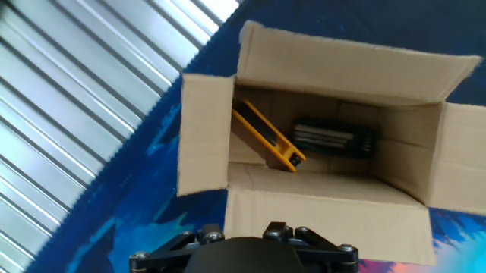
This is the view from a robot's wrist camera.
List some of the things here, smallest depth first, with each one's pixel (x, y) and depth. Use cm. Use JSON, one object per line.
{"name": "open cardboard box", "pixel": [431, 152], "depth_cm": 34.7}
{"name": "yellow black tool", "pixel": [251, 119], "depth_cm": 44.4}

